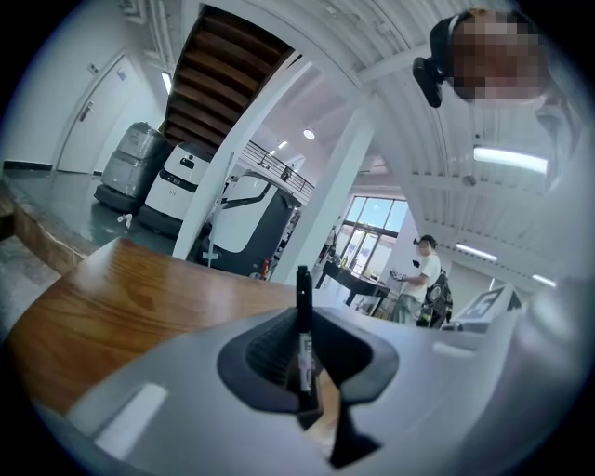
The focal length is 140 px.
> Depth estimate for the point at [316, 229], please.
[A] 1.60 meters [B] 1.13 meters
[B] 1.13 meters
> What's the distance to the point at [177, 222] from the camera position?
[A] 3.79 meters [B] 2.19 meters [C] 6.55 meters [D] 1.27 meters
[D] 1.27 meters
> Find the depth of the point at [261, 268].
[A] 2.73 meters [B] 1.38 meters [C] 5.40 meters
[B] 1.38 meters
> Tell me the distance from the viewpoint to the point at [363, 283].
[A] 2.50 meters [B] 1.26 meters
[B] 1.26 meters
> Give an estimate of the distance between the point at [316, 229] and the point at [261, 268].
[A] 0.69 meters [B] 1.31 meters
[A] 0.69 meters
